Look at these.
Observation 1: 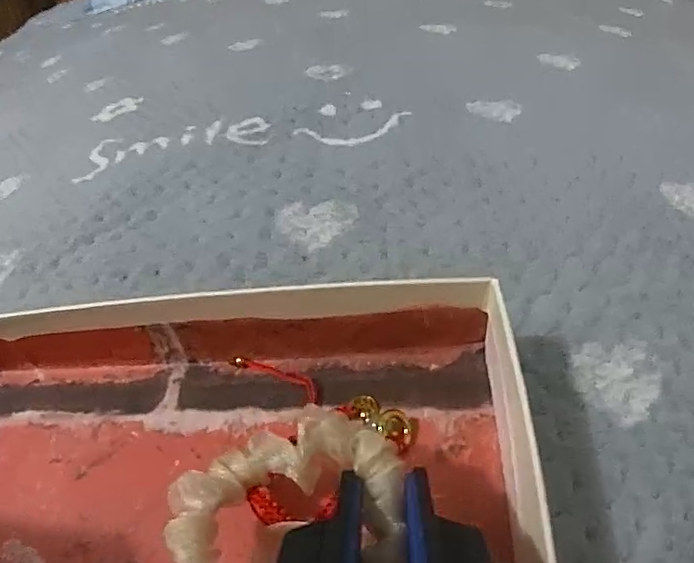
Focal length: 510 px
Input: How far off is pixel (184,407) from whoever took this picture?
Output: around 177 millimeters
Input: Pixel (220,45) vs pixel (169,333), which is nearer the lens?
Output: pixel (169,333)
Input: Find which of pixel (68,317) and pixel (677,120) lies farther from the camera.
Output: pixel (677,120)
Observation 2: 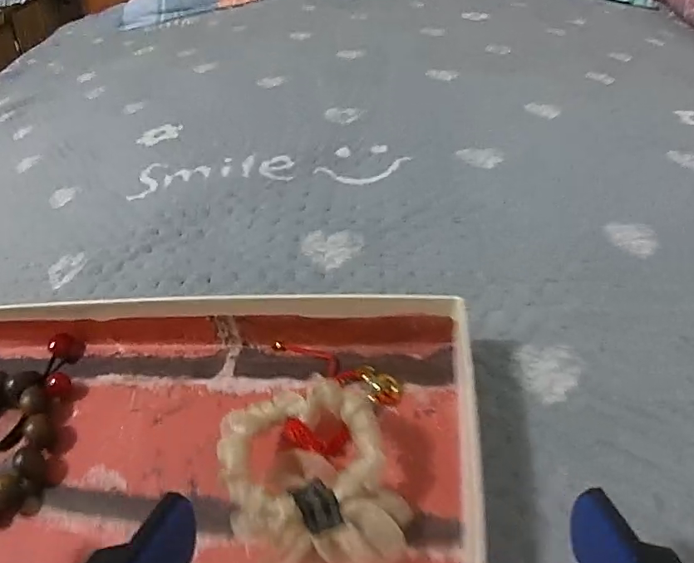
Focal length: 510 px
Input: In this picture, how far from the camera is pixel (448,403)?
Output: around 232 millimeters
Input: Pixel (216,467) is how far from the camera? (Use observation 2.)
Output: around 219 millimeters
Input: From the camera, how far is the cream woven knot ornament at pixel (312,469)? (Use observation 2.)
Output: around 203 millimeters
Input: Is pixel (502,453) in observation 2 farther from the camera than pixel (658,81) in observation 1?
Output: no
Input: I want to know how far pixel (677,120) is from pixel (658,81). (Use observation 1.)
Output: around 83 millimeters
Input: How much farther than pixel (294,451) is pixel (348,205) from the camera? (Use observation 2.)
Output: around 156 millimeters
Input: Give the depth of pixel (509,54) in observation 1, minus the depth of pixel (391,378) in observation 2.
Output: 168 millimeters
